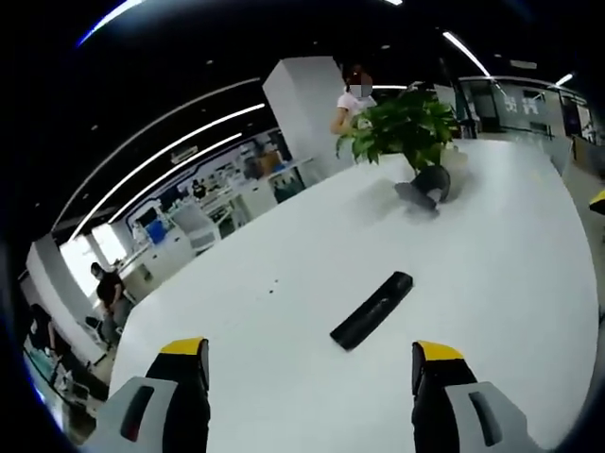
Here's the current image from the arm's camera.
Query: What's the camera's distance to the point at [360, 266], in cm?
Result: 36.7
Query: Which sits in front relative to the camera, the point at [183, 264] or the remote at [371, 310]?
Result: remote at [371, 310]
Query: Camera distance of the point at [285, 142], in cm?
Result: 342.7
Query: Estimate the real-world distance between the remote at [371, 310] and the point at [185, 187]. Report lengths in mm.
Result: 5372
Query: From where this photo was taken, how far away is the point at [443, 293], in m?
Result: 0.238
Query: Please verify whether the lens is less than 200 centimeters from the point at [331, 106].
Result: nope
